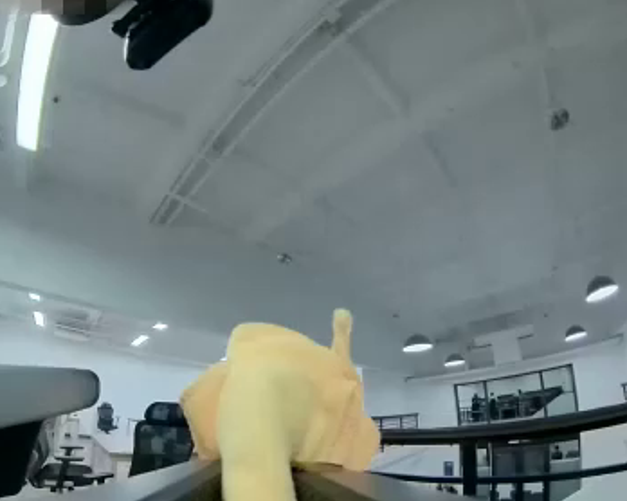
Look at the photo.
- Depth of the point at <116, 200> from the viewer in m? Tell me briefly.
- The camera is 2.87 m from the point at <116, 200>.
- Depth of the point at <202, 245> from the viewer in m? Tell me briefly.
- The camera is 3.57 m from the point at <202, 245>.
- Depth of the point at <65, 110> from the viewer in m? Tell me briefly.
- The camera is 1.87 m from the point at <65, 110>.
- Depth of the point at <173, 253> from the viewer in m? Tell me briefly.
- The camera is 3.24 m from the point at <173, 253>.
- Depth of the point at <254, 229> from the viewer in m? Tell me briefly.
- The camera is 3.79 m from the point at <254, 229>.
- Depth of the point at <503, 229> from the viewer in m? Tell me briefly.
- The camera is 3.82 m from the point at <503, 229>.
